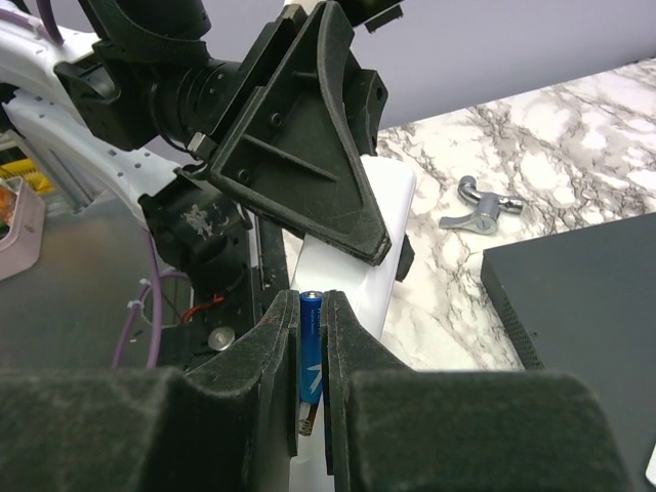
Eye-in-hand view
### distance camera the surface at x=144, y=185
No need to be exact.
39 centimetres

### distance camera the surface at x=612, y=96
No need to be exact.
61 centimetres

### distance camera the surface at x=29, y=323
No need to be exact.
51 centimetres

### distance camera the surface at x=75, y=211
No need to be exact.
67 centimetres

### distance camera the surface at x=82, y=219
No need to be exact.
65 centimetres

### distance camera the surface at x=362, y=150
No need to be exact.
20 centimetres

